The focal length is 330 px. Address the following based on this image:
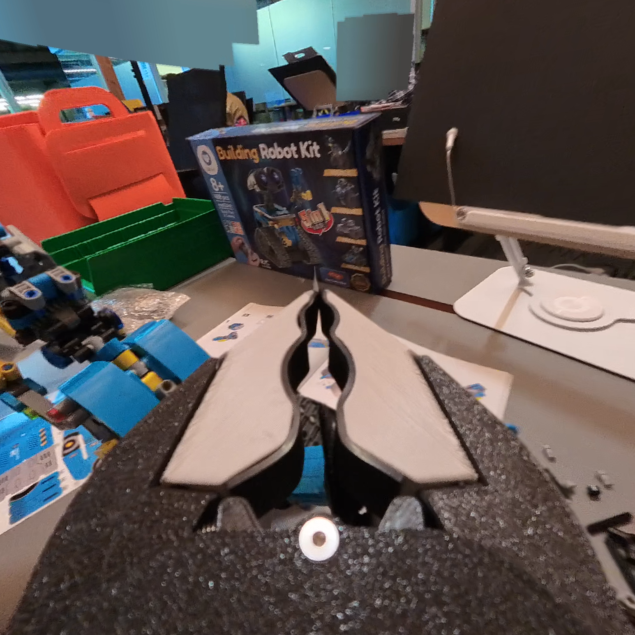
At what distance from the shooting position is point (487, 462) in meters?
0.065

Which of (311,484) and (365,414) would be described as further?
(311,484)

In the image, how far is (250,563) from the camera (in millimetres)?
48

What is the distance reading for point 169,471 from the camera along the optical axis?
6.5cm

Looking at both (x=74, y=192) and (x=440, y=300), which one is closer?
(x=440, y=300)

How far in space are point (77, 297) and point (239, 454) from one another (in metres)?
0.180

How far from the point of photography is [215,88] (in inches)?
46.60

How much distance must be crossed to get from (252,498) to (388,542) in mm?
30

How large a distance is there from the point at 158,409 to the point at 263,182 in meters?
0.470

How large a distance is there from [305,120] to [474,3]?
8.24 inches

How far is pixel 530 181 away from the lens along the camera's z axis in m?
0.302

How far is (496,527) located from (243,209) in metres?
0.571

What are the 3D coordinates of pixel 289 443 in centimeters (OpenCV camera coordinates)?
(-0.6, 2.7, 7.0)

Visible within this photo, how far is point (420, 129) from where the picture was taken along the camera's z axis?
0.381 metres

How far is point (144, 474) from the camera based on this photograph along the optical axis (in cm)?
6.5

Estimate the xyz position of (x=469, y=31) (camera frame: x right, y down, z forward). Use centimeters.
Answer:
(15.0, -28.0, 33.2)

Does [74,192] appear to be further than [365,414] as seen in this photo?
Yes

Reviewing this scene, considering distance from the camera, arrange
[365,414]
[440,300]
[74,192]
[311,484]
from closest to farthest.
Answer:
[365,414] → [311,484] → [440,300] → [74,192]

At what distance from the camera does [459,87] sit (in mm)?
345

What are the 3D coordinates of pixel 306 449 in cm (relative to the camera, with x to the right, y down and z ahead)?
(-0.7, 8.2, 20.1)

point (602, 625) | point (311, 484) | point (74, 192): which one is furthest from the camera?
point (74, 192)

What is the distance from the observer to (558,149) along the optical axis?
28.6cm

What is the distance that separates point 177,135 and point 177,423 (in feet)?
5.256
